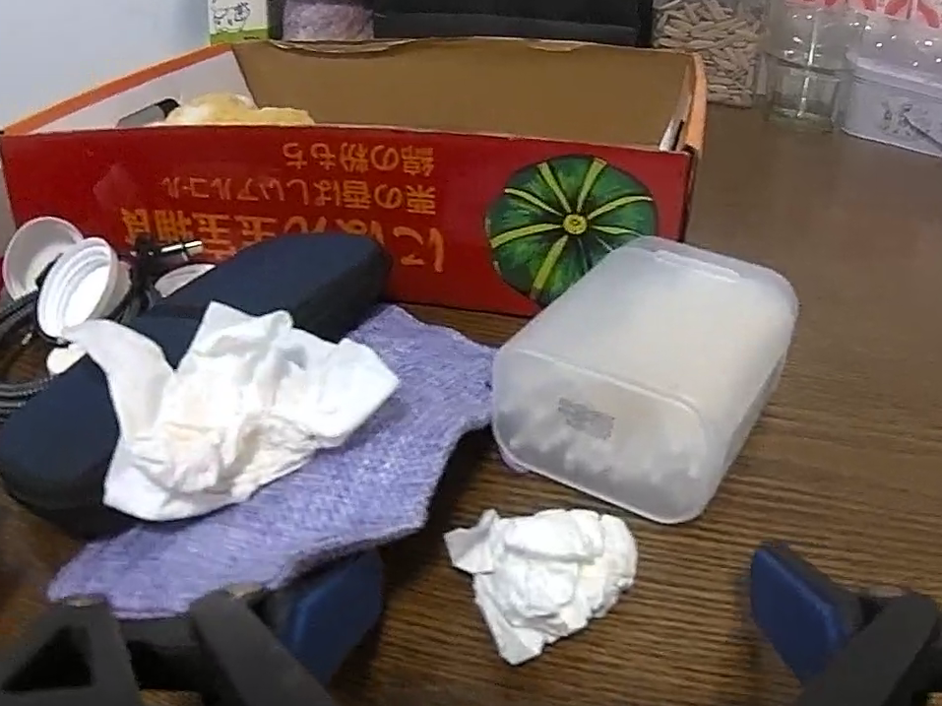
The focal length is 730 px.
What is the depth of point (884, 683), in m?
0.068
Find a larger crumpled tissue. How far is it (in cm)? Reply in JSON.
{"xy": [234, 417], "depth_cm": 15.1}
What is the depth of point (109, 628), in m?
0.072
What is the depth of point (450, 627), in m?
0.159
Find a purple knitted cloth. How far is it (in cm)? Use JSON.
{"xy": [333, 485], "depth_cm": 14.7}
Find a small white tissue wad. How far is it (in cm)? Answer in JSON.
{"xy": [544, 579], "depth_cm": 15.1}
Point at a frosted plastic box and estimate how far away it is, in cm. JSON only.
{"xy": [648, 367], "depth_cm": 18.5}
